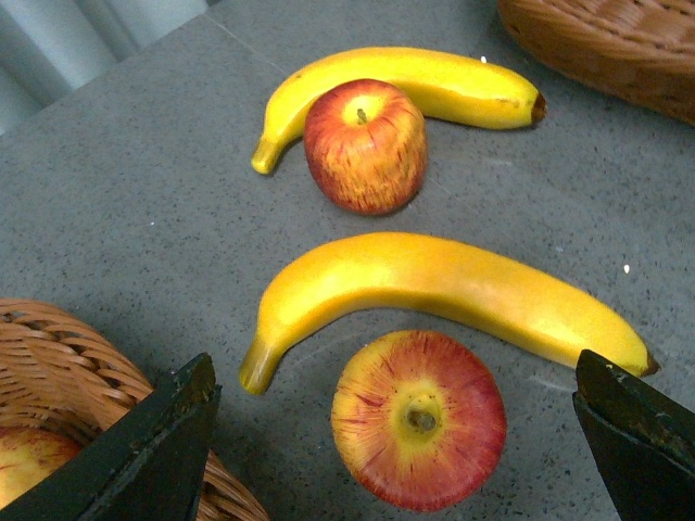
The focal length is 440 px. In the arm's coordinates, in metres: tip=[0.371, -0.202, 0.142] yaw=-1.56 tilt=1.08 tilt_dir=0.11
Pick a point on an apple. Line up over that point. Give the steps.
Apple: at (365, 138)
Going straight down, the gripper lands at: (401, 419)
Offset right in the image ≈ -0.011 m
Offset up in the image ≈ 0.134 m
Image right, in the arm's axes = (cos(yaw), sin(yaw)) = (cos(-1.56), sin(-1.56)) = (0.011, -1.000)
Image up, in the arm's axes = (-sin(yaw), cos(yaw)) = (1.000, 0.011)
Move = offset right × image right + offset up × image up = -0.011 × (0.011, -1.000) + 0.134 × (1.000, 0.011) = (0.134, 0.012) m
Goal = tip + move = (0.371, -0.202) + (0.134, 0.012) = (0.505, -0.190) m
Distance to move = √(0.134² + 0.012²) = 0.135 m
Lined up to begin with (within 0.02 m)? 0.135 ≥ 0.02, so no
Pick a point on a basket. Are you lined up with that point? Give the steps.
Basket: at (68, 384)
Going straight down, the gripper lands at: (401, 419)
Offset right in the image ≈ -0.153 m
Offset up in the image ≈ 0.021 m
Image right, in the arm's axes = (cos(yaw), sin(yaw)) = (cos(-1.56), sin(-1.56)) = (0.011, -1.000)
Image up, in the arm's axes = (-sin(yaw), cos(yaw)) = (1.000, 0.011)
Move = offset right × image right + offset up × image up = -0.153 × (0.011, -1.000) + 0.021 × (1.000, 0.011) = (0.019, 0.153) m
Goal = tip + move = (0.371, -0.202) + (0.019, 0.153) = (0.390, -0.049) m
Distance to move = √(0.019² + 0.153²) = 0.154 m
Lined up (within 0.02 m)? 0.154 ≥ 0.02, so no
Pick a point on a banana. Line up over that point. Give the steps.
Banana: at (462, 282)
Going straight down, the gripper lands at: (401, 419)
Offset right in the image ≈ 0.031 m
Offset up in the image ≈ 0.066 m
Image right, in the arm's axes = (cos(yaw), sin(yaw)) = (cos(-1.56), sin(-1.56)) = (0.011, -1.000)
Image up, in the arm's axes = (-sin(yaw), cos(yaw)) = (1.000, 0.011)
Move = offset right × image right + offset up × image up = 0.031 × (0.011, -1.000) + 0.066 × (1.000, 0.011) = (0.066, -0.030) m
Goal = tip + move = (0.371, -0.202) + (0.066, -0.030) = (0.437, -0.232) m
Distance to move = √(0.066² + (-0.030)²) = 0.072 m
Lined up to begin with (within 0.02 m)? 0.072 ≥ 0.02, so no
